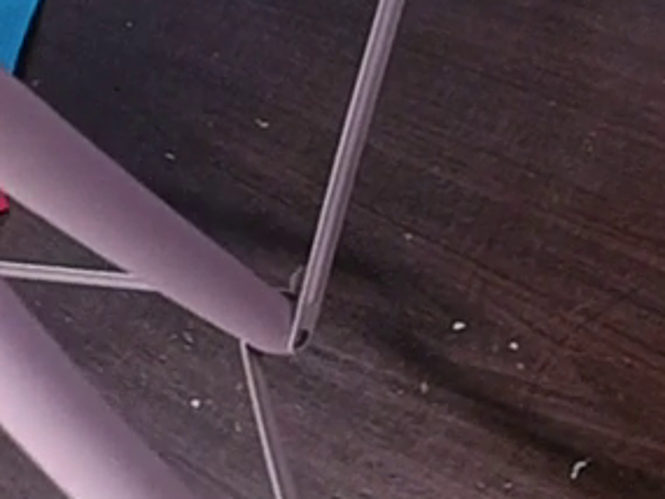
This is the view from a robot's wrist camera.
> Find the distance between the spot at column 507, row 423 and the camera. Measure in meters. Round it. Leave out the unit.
0.26
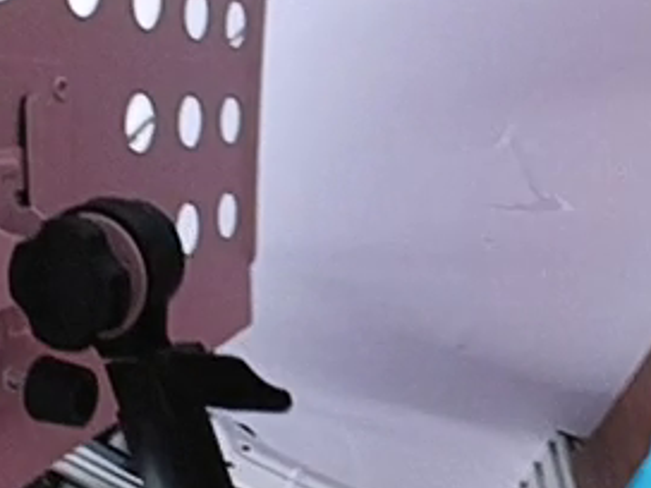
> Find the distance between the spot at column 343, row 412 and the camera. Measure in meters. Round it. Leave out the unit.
0.84
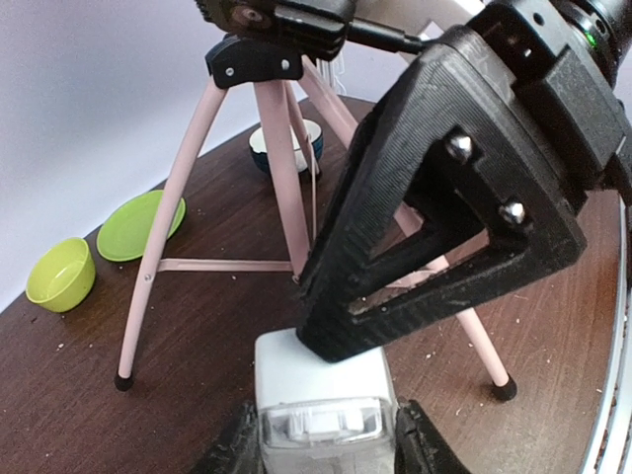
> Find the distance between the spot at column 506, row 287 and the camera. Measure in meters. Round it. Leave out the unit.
0.08
